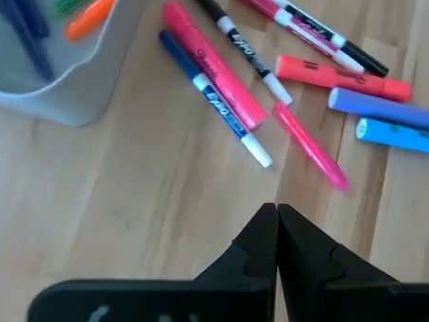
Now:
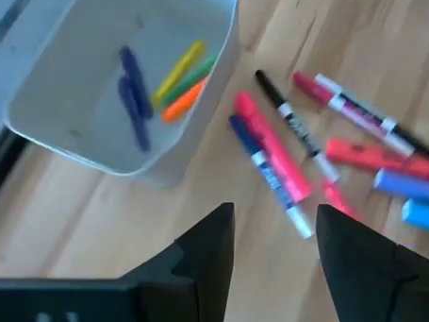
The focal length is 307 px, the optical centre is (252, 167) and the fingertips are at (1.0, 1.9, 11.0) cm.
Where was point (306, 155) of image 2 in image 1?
[253, 76]
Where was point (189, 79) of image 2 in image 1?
out of view
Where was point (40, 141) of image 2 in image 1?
out of view
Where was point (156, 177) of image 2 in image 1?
[69, 104]
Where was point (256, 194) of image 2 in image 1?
[202, 124]
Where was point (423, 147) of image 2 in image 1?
[373, 64]
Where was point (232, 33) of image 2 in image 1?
out of view
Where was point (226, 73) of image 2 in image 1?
out of view
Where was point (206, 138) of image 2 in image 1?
[129, 62]
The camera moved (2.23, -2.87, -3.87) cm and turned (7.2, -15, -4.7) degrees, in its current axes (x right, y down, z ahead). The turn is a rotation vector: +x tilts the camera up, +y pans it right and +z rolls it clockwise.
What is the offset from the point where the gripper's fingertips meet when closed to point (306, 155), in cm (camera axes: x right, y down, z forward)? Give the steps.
In image 1: (253, 76)
Lens distortion: small
Without the rotation = (253, 76) rotated by (-7.2, 15, 4.7) degrees = (340, 118)
Parallax in y = 118 - 155 = -37 px
Pixels from centre = 118 - 167 = -49 px
Depth = (focal length · move down - pixels from centre · move ahead) / parallax = (307 · (-2.87) - (-49) · (-3.87)) / (-37) = (-881.09 - 189.63) / (-37) = -1070.72 / (-37) = 28.9 cm
Right of the camera = (x - centre x) · depth / focal length = (306 - 252) · 28.9 / 307 = 5.1 cm
Down from the camera = (y - centre y) · depth / focal length = (155 - 167) · 28.9 / 307 = -1.1 cm
Offset = (right, down, depth) - fingertips = (5.1, -1.1, 28.9) - (1.0, 1.9, 11.0) = (4.1, -3.0, 17.9) cm
If I closed now, would that point be between the fingertips? no
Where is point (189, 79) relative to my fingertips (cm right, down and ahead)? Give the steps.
In image 1: out of view, so can't triangulate
Estimated depth ≈ 31.6 cm
Right of the camera = (x - centre x) · depth / focal length = (189 - 252) · 31.6 / 307 = -6.5 cm
Down from the camera = (y - centre y) · depth / focal length = (79 - 167) · 31.6 / 307 = -9.1 cm
Offset = (right, down, depth) - fingertips = (-6.5, -9.1, 31.6) - (1.0, 1.9, 11.0) = (-7.5, -11.0, 20.6) cm
If I closed now, would that point be between the fingertips? no
